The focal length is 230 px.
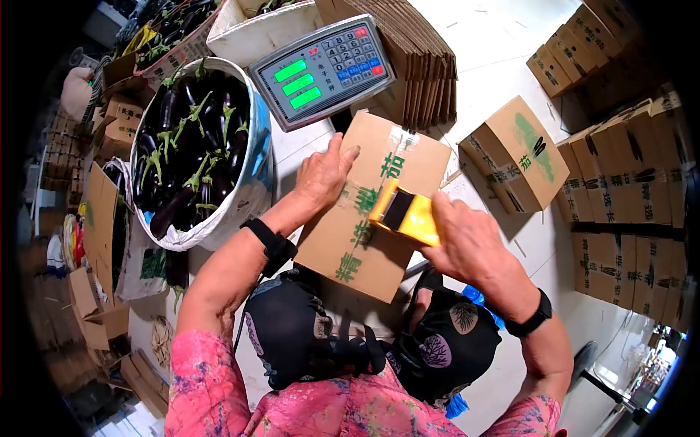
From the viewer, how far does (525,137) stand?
45.5 cm

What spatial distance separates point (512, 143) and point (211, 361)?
71.7cm

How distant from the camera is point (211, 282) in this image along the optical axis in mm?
217

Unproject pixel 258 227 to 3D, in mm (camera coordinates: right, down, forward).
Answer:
(-137, 3, 281)

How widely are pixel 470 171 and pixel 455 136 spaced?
0.13 m

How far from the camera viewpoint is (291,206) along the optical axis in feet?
1.02

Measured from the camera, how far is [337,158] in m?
0.34

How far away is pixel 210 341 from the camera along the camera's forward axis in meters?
0.18

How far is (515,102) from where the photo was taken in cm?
45.0

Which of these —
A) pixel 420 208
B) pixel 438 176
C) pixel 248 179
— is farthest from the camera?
pixel 248 179

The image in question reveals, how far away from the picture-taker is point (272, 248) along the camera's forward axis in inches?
11.20

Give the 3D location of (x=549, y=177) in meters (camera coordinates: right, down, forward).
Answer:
(0.533, -0.137, 0.451)

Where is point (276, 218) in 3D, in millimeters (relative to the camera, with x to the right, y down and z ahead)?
(-115, -9, 292)

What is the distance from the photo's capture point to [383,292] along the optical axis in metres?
0.36

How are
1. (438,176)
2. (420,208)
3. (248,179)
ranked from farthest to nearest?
(248,179) → (438,176) → (420,208)

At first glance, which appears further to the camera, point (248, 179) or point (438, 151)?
point (248, 179)

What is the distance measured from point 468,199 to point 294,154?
57.5cm

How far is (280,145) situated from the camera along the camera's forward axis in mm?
670

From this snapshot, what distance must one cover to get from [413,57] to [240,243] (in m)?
0.39

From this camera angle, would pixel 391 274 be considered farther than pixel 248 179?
No

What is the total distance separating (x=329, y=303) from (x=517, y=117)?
796 millimetres

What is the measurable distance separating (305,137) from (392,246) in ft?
1.63

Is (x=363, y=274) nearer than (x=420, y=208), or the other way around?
(x=420, y=208)
